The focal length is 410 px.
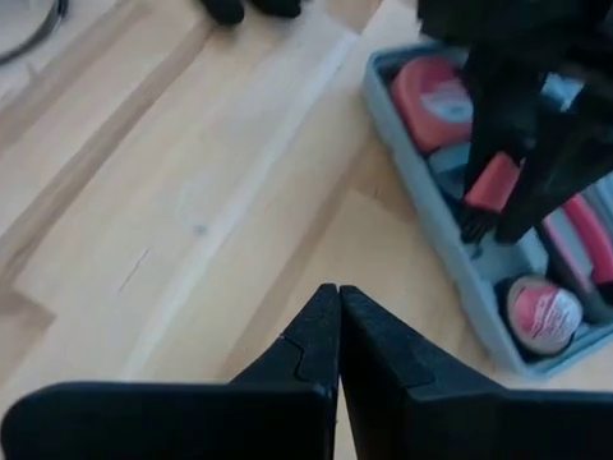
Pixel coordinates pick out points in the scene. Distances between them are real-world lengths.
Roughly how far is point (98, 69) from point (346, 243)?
0.548 feet

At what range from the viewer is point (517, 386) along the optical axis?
0.769ft

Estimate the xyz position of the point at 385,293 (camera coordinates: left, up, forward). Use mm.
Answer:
(-43, -35, 229)

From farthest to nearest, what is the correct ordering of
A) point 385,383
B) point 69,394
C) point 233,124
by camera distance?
1. point 233,124
2. point 385,383
3. point 69,394

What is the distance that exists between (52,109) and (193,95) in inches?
2.88

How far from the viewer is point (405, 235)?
0.24m

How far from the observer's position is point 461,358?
0.23 metres

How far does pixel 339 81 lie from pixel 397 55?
0.04 m

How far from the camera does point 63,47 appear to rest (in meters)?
0.22

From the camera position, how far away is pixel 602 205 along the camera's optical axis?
25.9 cm

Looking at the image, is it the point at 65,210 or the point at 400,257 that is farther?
the point at 400,257

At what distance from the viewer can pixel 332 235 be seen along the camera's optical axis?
0.23 meters

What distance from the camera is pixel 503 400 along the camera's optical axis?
0.04 meters

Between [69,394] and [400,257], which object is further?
[400,257]

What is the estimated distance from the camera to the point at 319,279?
0.724ft

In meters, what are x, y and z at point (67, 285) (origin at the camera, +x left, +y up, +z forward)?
(0.110, -0.025, 0.183)

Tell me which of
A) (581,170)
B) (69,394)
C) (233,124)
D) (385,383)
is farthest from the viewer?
(233,124)

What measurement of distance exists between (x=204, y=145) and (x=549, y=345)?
21.3 cm

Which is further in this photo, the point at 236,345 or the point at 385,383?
the point at 236,345

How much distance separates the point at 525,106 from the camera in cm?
20.9

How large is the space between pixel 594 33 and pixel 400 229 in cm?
12.4

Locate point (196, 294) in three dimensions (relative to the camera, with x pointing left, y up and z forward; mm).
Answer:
(54, -31, 199)
